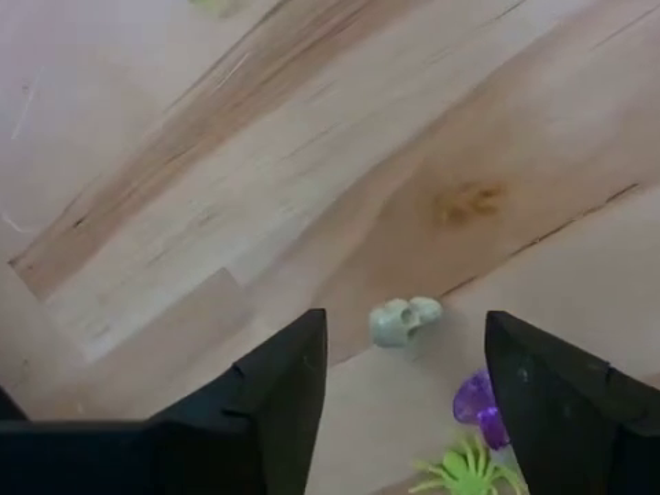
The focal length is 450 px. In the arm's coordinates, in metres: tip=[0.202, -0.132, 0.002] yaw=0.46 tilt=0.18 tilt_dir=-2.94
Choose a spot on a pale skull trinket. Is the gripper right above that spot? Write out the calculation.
Pale skull trinket: pixel (404, 321)
Going straight down, the gripper lands at: (412, 306)
Gap right in the image ≈ -0.002 m
Gap up in the image ≈ -0.004 m
Image right, in the arm's axes = (cos(yaw), sin(yaw)) = (cos(0.46), sin(0.46)) = (0.896, 0.444)
Image up, in the arm's axes = (-sin(yaw), cos(yaw)) = (-0.444, 0.896)
Move = gap right · image right + gap up · image up = -0.002 · (0.896, 0.444) + (-0.004) · (-0.444, 0.896) = (0.000, -0.004) m
Goal = tip + move = (0.202, -0.132) + (0.000, -0.004) = (0.202, -0.136) m
Length of the move = √(0.000² + (-0.004)²) = 0.004 m
Lined up (within 0.02 m)? 0.004 < 0.02, so yes
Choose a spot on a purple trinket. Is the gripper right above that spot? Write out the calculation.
Purple trinket: pixel (477, 402)
Going straight down, the gripper lands at: (412, 306)
Gap right in the image ≈ 0.018 m
Gap up in the image ≈ -0.028 m
Image right, in the arm's axes = (cos(yaw), sin(yaw)) = (cos(0.46), sin(0.46)) = (0.896, 0.444)
Image up, in the arm's axes = (-sin(yaw), cos(yaw)) = (-0.444, 0.896)
Move = gap right · image right + gap up · image up = 0.018 · (0.896, 0.444) + (-0.028) · (-0.444, 0.896) = (0.029, -0.017) m
Goal = tip + move = (0.202, -0.132) + (0.029, -0.017) = (0.231, -0.149) m
Length of the move = √(0.029² + (-0.017)²) = 0.034 m
Lined up (within 0.02 m)? 0.034 ≥ 0.02, so no
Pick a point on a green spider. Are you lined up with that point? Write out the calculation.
Green spider: pixel (468, 473)
Going straight down, the gripper lands at: (412, 306)
Gap right in the image ≈ 0.018 m
Gap up in the image ≈ -0.054 m
Image right, in the arm's axes = (cos(yaw), sin(yaw)) = (cos(0.46), sin(0.46)) = (0.896, 0.444)
Image up, in the arm's axes = (-sin(yaw), cos(yaw)) = (-0.444, 0.896)
Move = gap right · image right + gap up · image up = 0.018 · (0.896, 0.444) + (-0.054) · (-0.444, 0.896) = (0.040, -0.040) m
Goal = tip + move = (0.202, -0.132) + (0.040, -0.040) = (0.242, -0.172) m
Length of the move = √(0.040² + (-0.040)²) = 0.057 m
Lined up (within 0.02 m)? 0.057 ≥ 0.02, so no
